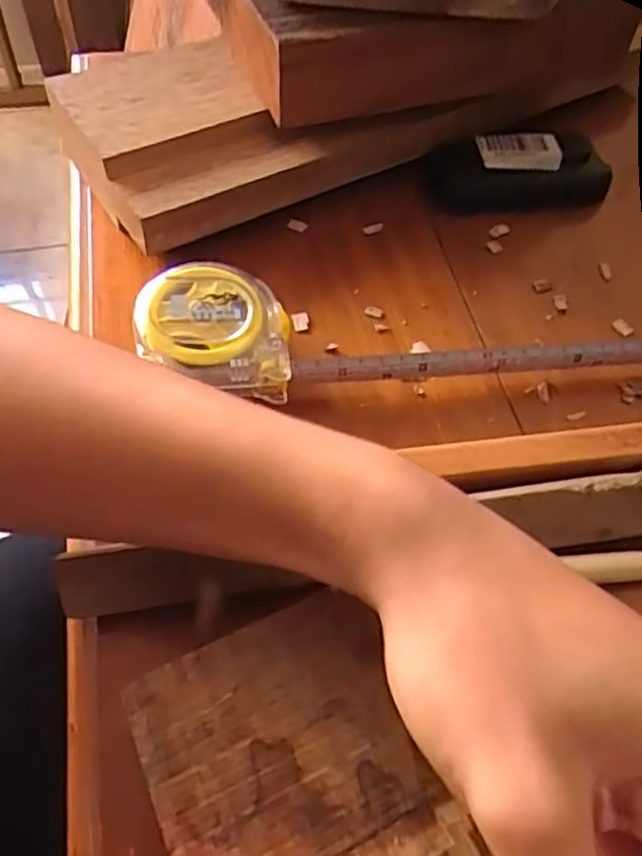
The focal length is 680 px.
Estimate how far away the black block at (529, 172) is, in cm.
40.4
